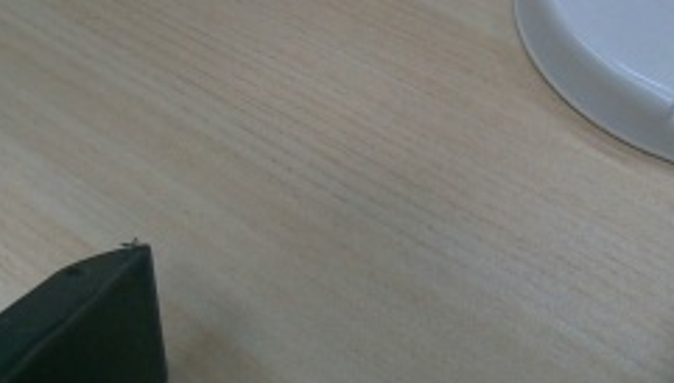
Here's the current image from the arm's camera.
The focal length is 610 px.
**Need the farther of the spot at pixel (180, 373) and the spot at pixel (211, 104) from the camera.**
the spot at pixel (211, 104)

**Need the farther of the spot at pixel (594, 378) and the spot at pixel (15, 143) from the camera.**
the spot at pixel (15, 143)

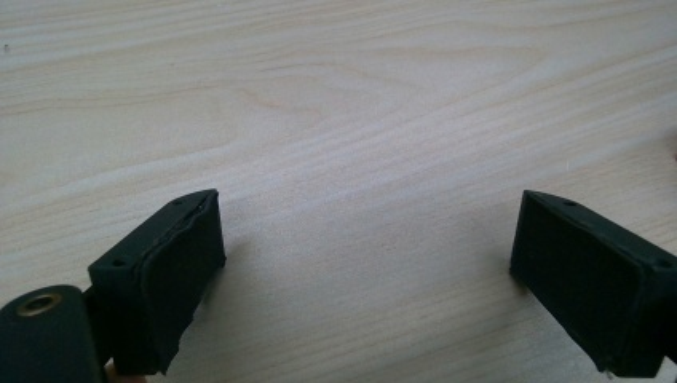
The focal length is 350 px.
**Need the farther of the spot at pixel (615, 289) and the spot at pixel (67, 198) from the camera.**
the spot at pixel (67, 198)

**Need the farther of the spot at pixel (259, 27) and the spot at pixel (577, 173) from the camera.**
the spot at pixel (259, 27)

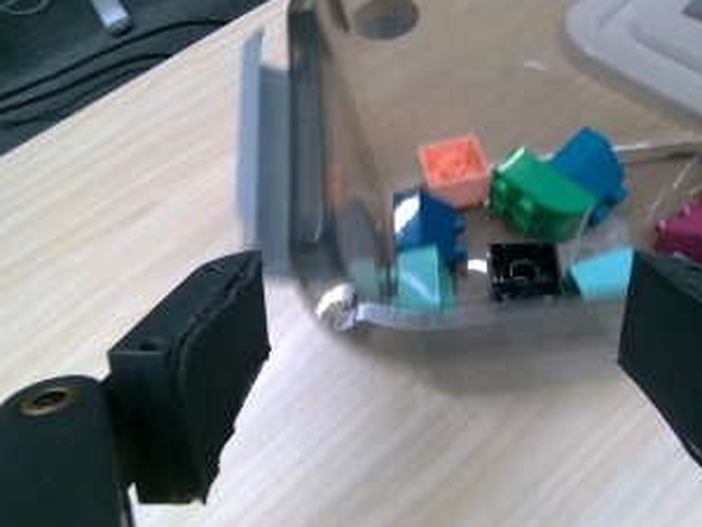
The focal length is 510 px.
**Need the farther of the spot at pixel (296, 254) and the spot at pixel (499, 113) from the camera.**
the spot at pixel (499, 113)

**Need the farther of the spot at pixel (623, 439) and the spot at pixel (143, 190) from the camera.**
the spot at pixel (143, 190)

